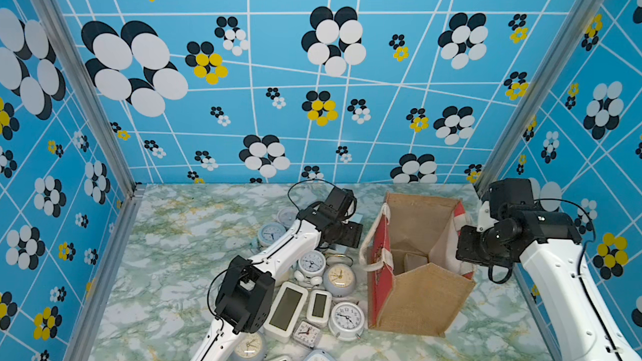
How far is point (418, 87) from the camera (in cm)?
99.9
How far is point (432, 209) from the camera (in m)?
0.913
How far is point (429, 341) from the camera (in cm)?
89.5
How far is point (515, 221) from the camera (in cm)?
55.2
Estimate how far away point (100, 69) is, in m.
0.953
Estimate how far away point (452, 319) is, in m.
0.836
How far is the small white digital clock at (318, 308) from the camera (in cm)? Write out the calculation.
Edge pixels: (316, 327), (321, 290)
Actual size ≈ 9.4 cm
Apparent size = sqrt((321 - 316)^2 + (327 - 290)^2) = 37 px
Focal length ≈ 370 px
Distance = focal length * actual size / apparent size = 370 * 9.4 / 37 = 94.0 cm
